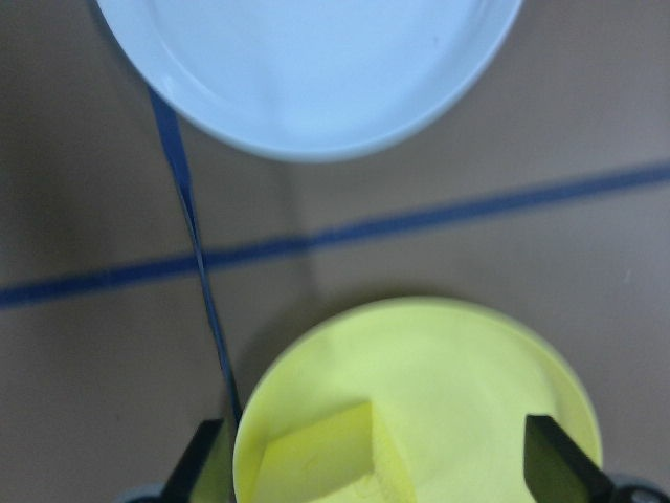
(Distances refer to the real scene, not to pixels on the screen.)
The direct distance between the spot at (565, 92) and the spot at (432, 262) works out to 10.3 centimeters.
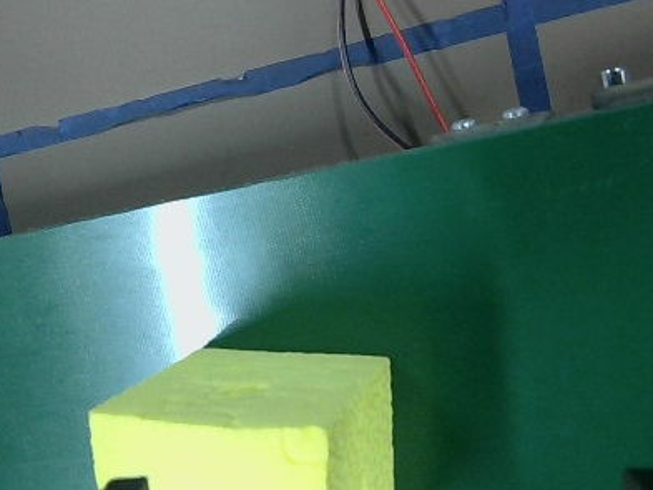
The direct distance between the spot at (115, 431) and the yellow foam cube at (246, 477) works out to 3.6 centimeters.
